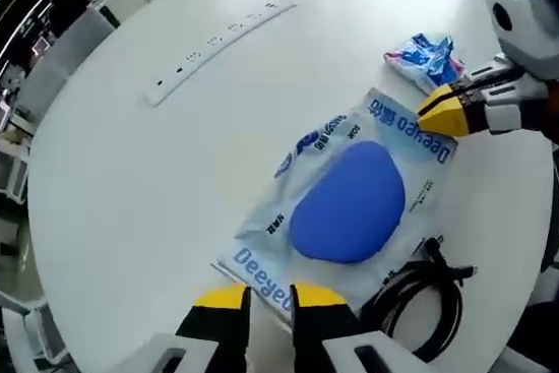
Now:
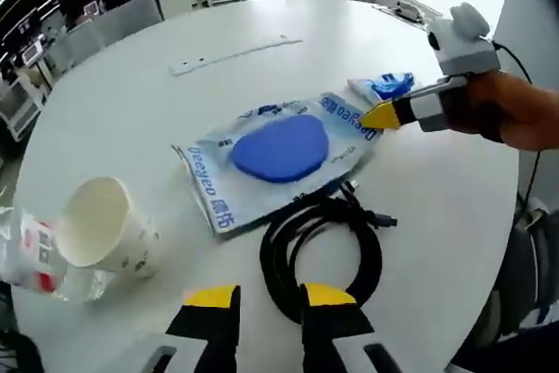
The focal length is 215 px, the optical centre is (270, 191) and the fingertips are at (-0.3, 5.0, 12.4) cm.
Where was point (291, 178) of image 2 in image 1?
[372, 251]
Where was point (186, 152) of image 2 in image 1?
[234, 266]
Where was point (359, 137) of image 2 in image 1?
[430, 160]
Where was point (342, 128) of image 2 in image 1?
[407, 148]
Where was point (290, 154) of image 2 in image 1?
[363, 216]
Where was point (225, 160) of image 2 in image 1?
[283, 247]
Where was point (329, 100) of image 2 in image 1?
[381, 105]
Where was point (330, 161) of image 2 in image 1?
[408, 209]
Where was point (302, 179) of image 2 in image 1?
[384, 247]
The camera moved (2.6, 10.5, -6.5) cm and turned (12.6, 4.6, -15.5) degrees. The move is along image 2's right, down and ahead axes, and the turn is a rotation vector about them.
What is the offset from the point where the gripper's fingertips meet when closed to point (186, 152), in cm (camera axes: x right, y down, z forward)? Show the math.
In image 1: (234, 266)
Lens distortion: small
Corrected for the turn = (234, 266) rotated by (-12.6, -4.6, 15.5) degrees = (183, 309)
Parallax in y = 309 - 152 = 157 px
Pixels from centre = 309 - 191 = 118 px
Depth = (focal length * move down - pixels from centre * move ahead) / parallax = (215 * 10.5 - 118 * (-6.5)) / 157 = (2257.5 - (-767)) / 157 = 3024.5 / 157 = 19.3 cm
Right of the camera ~ -8.0 cm
Down from the camera ~ -3.7 cm
From the fingertips = (right, down, depth) - fingertips = (-8.0, -3.7, 19.3) - (-0.3, 5.0, 12.4) = (-7.7, -8.7, 6.9) cm
Is that point where the fingertips would close? no
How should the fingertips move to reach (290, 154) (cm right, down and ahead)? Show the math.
In image 1: (363, 216)
Lens distortion: small
Corrected for the turn = (363, 216) rotated by (-12.6, -4.6, 15.5) degrees = (332, 287)
Parallax in y = 287 - 154 = 133 px
Pixels from centre = 287 - 191 = 96 px
Depth = (focal length * move down - pixels from centre * move ahead) / parallax = (215 * 10.5 - 96 * (-6.5)) / 133 = (2257.5 - (-624)) / 133 = 2881.5 / 133 = 21.7 cm
Right of the camera = (x - centre x) * depth / focal length = (290 - 270) * 21.7 / 215 = 2.0 cm
Down from the camera = (y - centre y) * depth / focal length = (154 - 191) * 21.7 / 215 = -3.7 cm
From the fingertips = (right, down, depth) - fingertips = (2.0, -3.7, 21.7) - (-0.3, 5.0, 12.4) = (2.3, -8.7, 9.3) cm
Is that point where the fingertips would close? no
